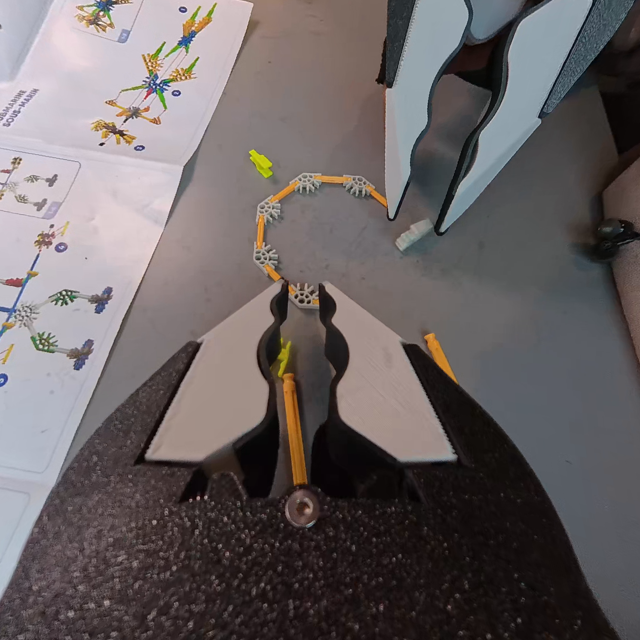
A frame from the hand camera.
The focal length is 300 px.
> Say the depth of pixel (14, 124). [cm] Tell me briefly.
Estimated at 19.6 cm.
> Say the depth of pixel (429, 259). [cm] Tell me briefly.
Estimated at 19.4 cm.
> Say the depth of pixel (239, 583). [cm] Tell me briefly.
Estimated at 4.4 cm.
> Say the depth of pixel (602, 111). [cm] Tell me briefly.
Estimated at 26.1 cm.
